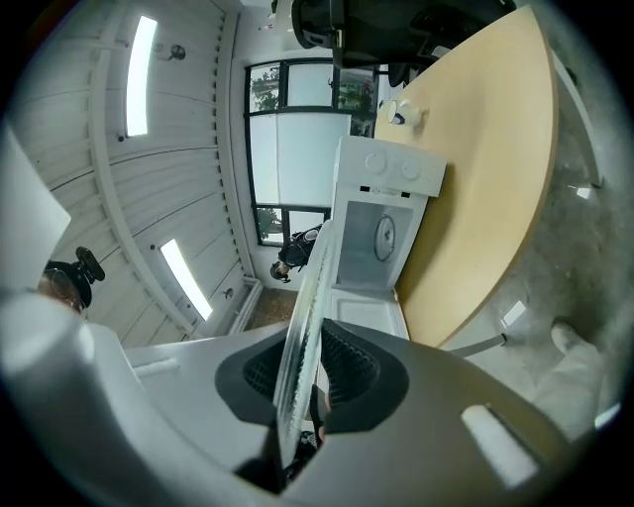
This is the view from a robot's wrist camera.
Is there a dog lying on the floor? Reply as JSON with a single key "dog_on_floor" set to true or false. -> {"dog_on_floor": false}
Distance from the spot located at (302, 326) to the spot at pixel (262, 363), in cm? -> 3.2 cm.
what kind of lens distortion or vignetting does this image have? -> Strong fisheye distortion, dark corners
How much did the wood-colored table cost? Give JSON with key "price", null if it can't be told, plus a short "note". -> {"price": null, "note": "can't tell the price from a photo"}
